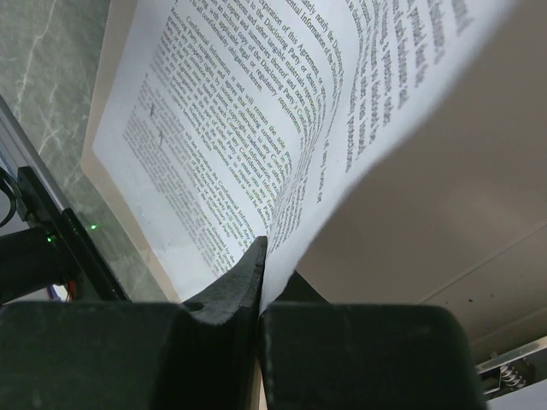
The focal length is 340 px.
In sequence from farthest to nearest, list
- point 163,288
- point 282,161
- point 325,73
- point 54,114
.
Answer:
point 54,114
point 163,288
point 282,161
point 325,73

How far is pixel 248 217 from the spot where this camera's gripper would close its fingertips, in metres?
0.030

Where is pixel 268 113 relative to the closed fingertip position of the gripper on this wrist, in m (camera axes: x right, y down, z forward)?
(0.000, -0.059, 0.004)

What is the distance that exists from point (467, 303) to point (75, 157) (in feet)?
1.019

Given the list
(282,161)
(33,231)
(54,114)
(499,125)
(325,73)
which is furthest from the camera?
(33,231)

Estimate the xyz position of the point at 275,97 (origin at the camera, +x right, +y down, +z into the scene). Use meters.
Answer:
(-0.002, -0.047, 0.149)

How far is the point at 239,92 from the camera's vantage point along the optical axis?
160mm

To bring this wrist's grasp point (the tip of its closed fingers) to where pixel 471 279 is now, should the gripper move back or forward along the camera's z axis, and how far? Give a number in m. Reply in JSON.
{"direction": "back", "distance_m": 0.034}

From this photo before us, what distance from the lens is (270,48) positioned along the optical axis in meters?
0.143

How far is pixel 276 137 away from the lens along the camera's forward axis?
153 mm

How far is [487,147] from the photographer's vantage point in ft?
0.338

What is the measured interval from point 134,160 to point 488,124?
20.9cm

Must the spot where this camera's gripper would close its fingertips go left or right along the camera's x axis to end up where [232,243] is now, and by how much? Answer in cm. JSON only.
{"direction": "left", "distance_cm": 2.2}

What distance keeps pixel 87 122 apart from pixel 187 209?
0.422 feet

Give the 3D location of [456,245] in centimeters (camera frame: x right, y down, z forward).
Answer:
(6.1, 1.5, 11.6)

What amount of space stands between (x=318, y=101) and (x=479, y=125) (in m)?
0.061

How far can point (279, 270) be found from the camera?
101 millimetres

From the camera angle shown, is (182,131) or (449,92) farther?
(182,131)

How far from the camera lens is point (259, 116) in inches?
6.16

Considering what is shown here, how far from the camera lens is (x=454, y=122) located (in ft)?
0.351

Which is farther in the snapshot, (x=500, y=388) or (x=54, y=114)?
(x=54, y=114)

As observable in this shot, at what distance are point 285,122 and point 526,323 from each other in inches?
4.55

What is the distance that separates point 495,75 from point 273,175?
93 millimetres

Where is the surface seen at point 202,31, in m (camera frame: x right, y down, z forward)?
(-0.038, -0.084, 0.163)

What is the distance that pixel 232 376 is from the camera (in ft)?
0.199

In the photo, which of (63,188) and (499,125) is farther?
(63,188)

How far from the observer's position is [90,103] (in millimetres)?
253
